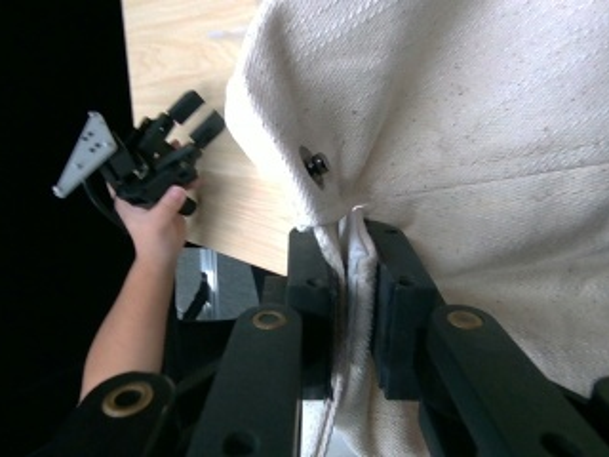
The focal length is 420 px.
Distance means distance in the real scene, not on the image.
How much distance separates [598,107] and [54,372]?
3.933 ft

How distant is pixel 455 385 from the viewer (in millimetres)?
64

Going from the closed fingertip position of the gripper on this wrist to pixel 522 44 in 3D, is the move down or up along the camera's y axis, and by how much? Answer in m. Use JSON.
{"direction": "up", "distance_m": 0.082}

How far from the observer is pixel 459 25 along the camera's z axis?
0.168 meters

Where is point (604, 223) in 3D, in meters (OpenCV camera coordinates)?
(0.128, -0.002, 0.175)

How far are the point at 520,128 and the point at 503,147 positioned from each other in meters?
0.010

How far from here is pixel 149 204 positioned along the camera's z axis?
456 millimetres

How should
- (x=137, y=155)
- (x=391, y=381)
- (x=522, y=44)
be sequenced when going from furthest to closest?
(x=137, y=155)
(x=522, y=44)
(x=391, y=381)

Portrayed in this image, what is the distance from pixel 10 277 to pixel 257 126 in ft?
3.537

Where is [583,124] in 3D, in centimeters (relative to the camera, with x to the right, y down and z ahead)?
(11.5, -4.3, 16.9)

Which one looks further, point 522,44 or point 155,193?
point 155,193

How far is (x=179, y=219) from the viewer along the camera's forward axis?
51.0 cm

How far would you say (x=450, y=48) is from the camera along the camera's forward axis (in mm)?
169

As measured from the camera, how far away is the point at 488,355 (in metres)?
0.066

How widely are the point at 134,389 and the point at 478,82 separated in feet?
0.563

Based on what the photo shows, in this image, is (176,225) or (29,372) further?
(29,372)

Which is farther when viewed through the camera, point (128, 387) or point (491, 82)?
point (491, 82)

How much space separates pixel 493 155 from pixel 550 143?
2.3 centimetres

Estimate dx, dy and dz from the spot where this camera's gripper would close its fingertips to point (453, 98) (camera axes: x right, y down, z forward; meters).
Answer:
(0.054, -0.062, 0.062)

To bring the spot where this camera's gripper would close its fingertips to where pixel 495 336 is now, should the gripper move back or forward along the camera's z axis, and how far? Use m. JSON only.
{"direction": "back", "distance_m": 0.042}

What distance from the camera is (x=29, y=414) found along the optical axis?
97.1 centimetres

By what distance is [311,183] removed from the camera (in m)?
0.097

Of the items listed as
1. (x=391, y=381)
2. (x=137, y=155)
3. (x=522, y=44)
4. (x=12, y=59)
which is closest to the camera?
(x=391, y=381)

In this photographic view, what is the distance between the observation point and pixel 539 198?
6.80 inches

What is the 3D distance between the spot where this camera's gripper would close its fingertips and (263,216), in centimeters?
37.6

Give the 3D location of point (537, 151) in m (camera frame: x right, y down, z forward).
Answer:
(0.098, -0.033, 0.173)

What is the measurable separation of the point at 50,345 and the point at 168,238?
2.410 feet
